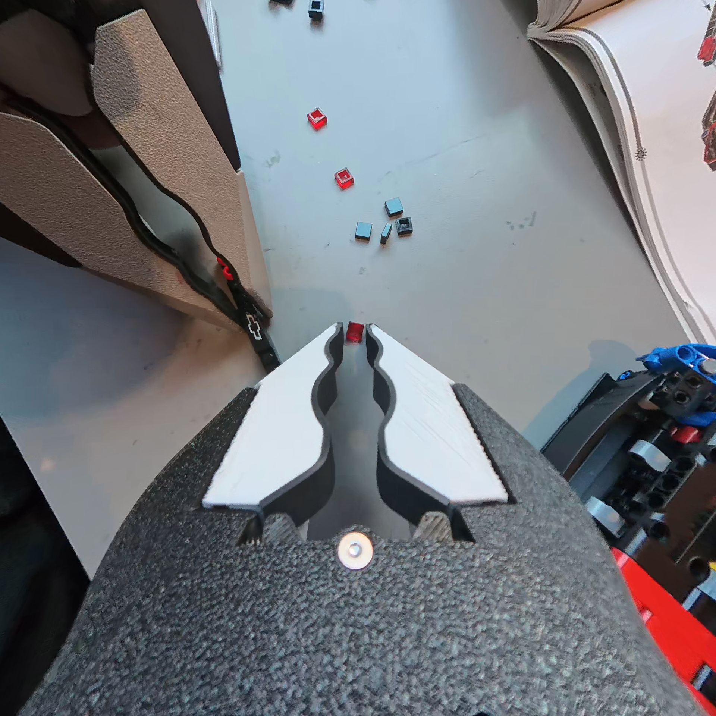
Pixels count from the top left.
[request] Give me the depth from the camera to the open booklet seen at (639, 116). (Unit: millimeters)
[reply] About 148 millimeters.
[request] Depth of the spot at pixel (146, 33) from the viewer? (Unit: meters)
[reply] About 0.081 meters.
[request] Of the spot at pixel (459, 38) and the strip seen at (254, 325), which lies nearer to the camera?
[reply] The strip seen at (254, 325).
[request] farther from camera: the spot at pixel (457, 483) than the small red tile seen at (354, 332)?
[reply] No.
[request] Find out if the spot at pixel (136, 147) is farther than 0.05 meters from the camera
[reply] Yes.
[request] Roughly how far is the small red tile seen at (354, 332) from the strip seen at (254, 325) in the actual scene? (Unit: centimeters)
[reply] About 4.9 centimeters.
